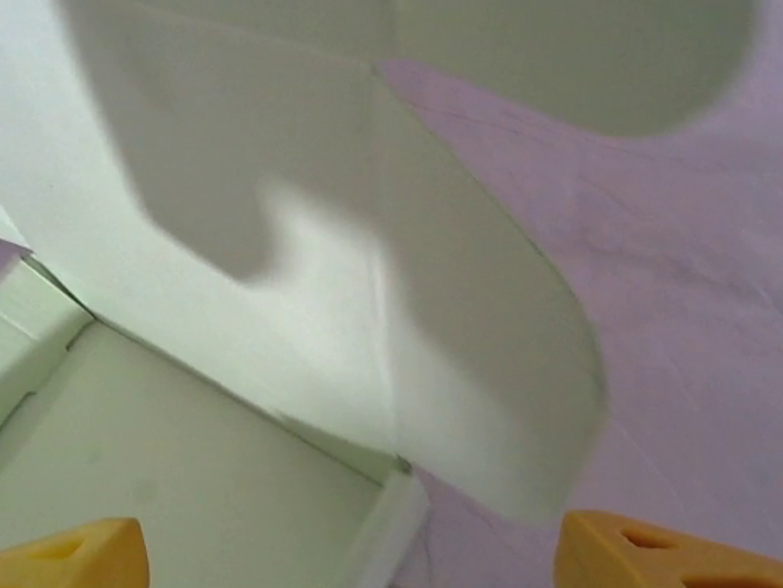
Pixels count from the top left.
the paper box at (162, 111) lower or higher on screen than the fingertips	Higher
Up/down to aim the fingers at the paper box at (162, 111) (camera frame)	Up
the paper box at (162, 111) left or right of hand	Left
